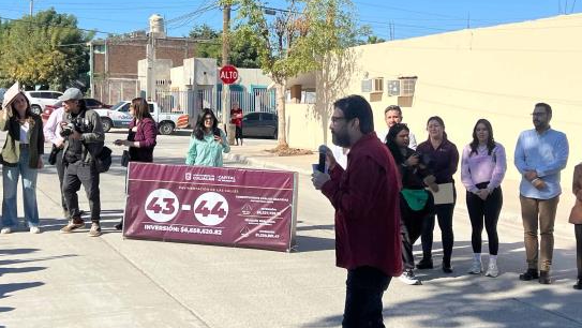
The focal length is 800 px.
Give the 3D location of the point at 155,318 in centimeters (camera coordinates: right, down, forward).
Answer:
(-111, 128, 677)

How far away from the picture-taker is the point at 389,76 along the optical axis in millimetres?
22652

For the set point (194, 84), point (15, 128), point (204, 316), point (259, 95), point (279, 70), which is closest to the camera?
point (204, 316)

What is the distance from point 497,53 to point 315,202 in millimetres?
6479

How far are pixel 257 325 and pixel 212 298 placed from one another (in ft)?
3.23

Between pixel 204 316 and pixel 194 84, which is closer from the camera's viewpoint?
pixel 204 316

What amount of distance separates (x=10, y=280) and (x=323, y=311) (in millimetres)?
3177

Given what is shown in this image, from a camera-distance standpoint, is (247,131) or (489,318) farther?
(247,131)

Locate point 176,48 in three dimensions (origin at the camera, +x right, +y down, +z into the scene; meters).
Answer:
(-10.07, -10.14, 70.63)

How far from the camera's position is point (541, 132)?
8.17 metres

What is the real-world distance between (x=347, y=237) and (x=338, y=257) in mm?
214

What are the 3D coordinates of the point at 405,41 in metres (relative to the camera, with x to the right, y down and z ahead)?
(3.16, -3.38, 21.82)

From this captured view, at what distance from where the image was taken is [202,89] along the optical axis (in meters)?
37.7

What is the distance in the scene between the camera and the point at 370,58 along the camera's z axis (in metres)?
23.5

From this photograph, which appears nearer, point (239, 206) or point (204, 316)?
point (204, 316)

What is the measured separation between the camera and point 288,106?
28.7 meters

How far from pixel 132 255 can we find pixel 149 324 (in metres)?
2.81

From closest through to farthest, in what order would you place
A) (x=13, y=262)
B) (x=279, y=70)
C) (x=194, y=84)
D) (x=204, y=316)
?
(x=204, y=316) < (x=13, y=262) < (x=279, y=70) < (x=194, y=84)

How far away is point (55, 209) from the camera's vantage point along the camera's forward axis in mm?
12847

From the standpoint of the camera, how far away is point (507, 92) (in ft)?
59.2

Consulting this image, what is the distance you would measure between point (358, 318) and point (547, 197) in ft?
13.8

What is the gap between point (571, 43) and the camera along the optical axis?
16.2 m

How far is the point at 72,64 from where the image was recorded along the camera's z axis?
224 feet
